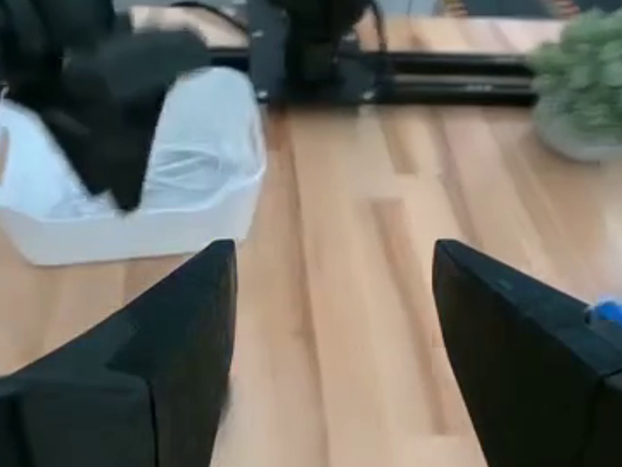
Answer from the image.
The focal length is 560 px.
L/R of the shallow white plastic bin at (x=64, y=227) w.r.t. gripper: left
